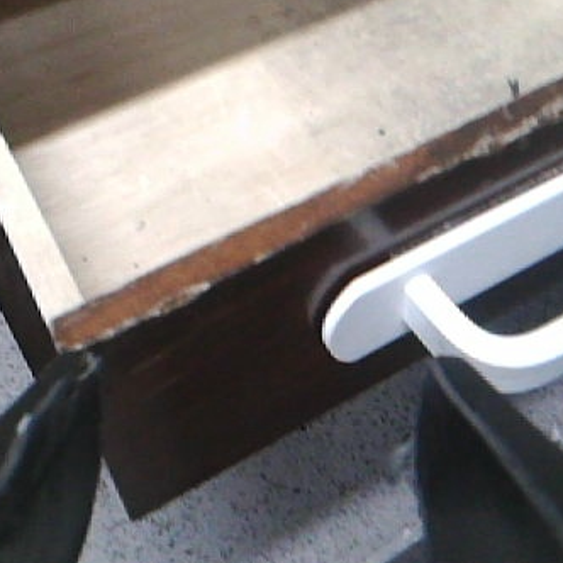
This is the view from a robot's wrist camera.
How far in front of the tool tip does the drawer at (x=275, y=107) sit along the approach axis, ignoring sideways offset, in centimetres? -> 19.9
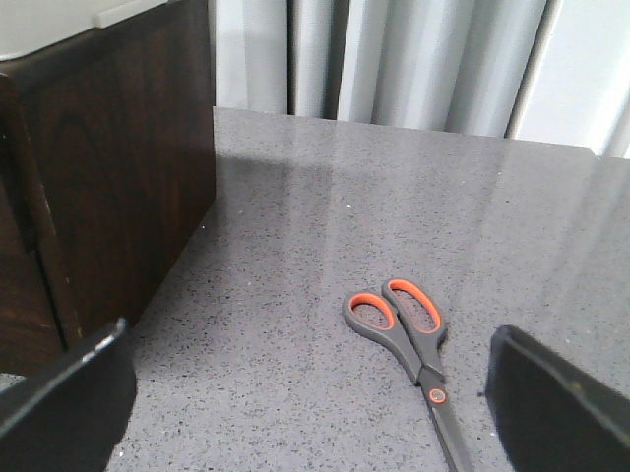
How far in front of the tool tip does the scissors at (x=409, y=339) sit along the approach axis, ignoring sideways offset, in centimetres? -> 20.7
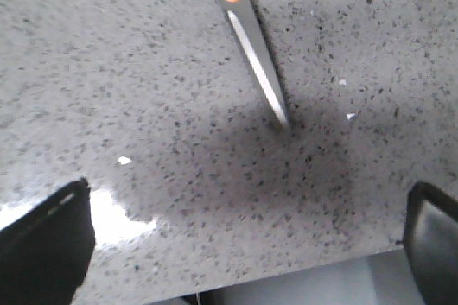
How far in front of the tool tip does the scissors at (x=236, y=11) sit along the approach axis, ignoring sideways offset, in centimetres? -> 11.1
